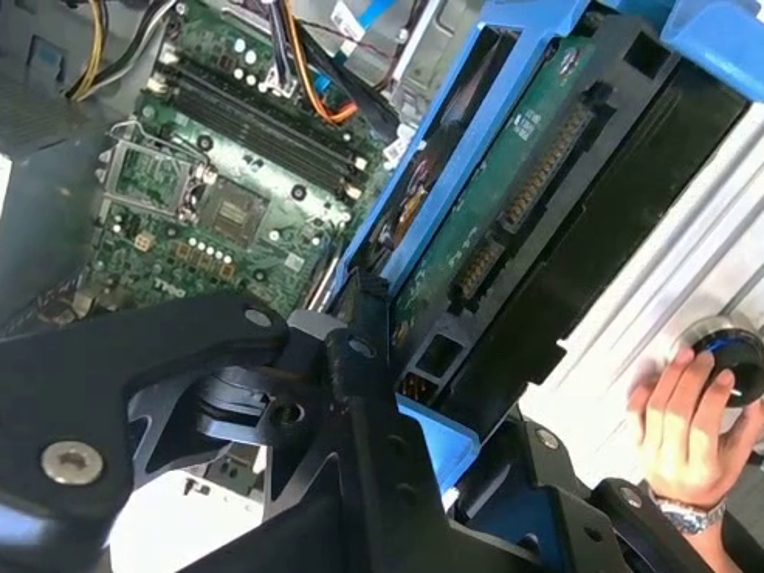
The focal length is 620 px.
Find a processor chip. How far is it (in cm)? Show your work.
Position in the image: (233, 209)
Edge pixels: (207, 198), (258, 224)
Size in the image = √((258 - 207)² + (224 - 198)²) = 57 px
Physical size ≈ 4.2 cm
Distance from the camera = focal length · physical size / size in the image = 620 · 4.2 / 57 = 45.7 cm
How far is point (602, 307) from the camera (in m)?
0.51
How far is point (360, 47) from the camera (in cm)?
36.5
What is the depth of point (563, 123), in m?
0.10
